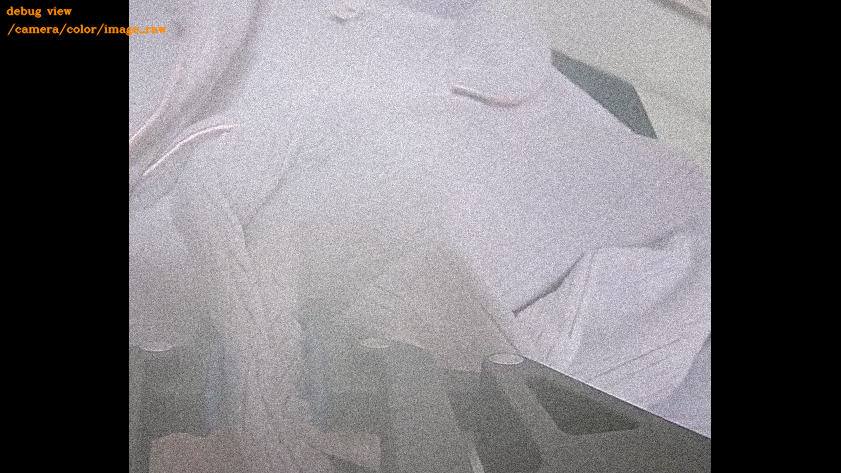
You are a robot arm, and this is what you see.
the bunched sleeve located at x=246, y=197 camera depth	15.2 cm.
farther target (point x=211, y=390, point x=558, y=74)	Point x=558, y=74.
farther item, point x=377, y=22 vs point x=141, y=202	Point x=377, y=22.
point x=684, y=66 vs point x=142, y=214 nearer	Point x=142, y=214.
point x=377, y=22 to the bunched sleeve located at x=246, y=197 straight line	20.9 cm.
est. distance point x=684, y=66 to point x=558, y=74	10.9 cm.
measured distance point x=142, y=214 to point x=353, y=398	12.0 cm.
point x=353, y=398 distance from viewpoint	9.7 cm.
